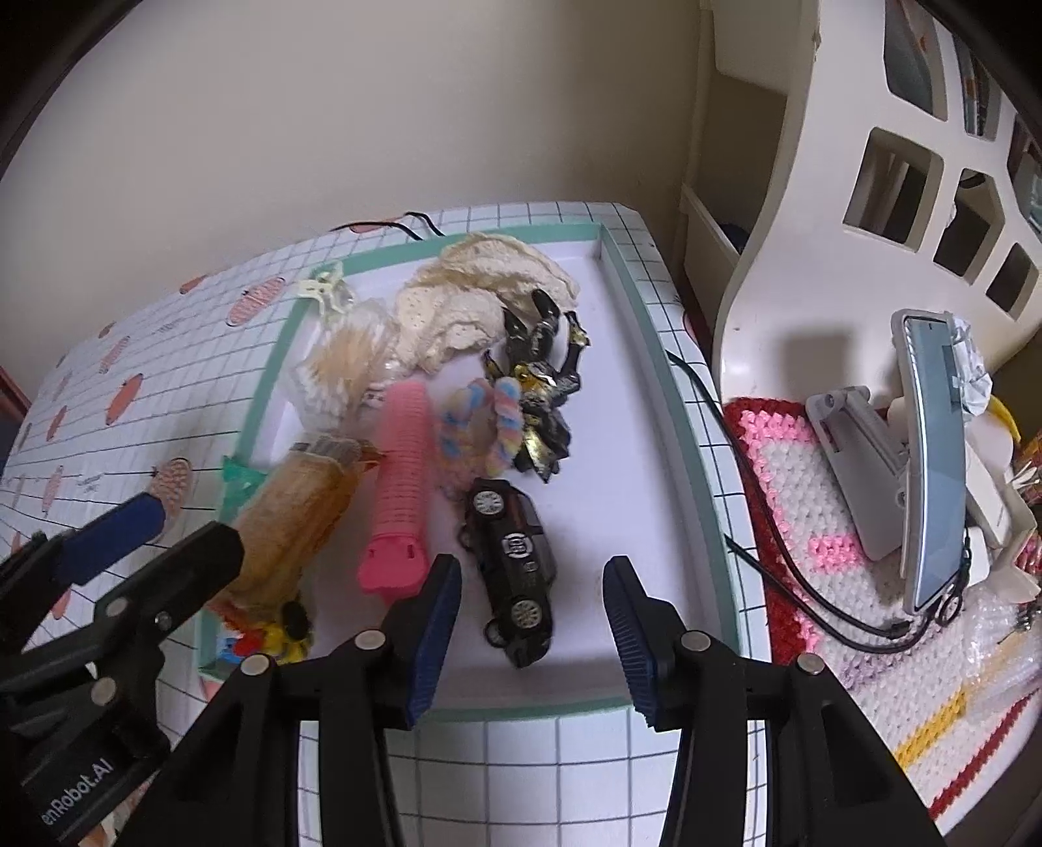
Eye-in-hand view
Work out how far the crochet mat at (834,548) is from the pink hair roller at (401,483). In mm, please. Around 229 mm.
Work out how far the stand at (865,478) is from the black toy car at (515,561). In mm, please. Around 218 mm.
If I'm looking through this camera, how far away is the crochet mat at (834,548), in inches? Around 6.8 in.
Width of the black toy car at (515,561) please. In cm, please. Around 2.8 cm.
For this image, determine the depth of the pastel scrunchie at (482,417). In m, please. Around 0.166 m.
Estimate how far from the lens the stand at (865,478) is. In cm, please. Around 18.2 cm.
